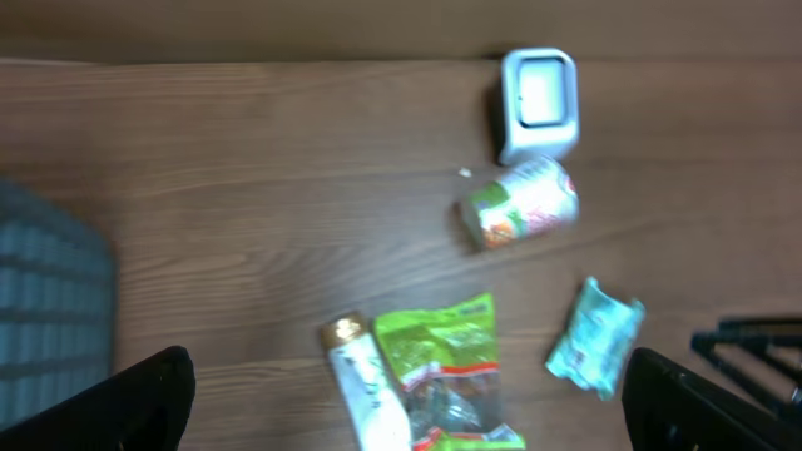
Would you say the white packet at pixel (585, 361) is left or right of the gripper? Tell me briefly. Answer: Right, no doubt.
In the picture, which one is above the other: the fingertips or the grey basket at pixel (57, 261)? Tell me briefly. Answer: The grey basket at pixel (57, 261) appears above the fingertips in the picture.
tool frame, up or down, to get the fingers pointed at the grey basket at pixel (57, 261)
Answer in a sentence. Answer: You'd move down.
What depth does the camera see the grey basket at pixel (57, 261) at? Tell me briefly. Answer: Close to 32.7 cm.
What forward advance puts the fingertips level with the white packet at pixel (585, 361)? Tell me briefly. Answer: 28.1 cm or so.
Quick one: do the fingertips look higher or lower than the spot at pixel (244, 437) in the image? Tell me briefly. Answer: The fingertips are higher in the image.
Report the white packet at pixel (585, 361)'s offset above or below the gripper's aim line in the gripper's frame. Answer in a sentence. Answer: Move 27.2 cm down.
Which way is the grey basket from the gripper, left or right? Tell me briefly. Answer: From what I can see, left.
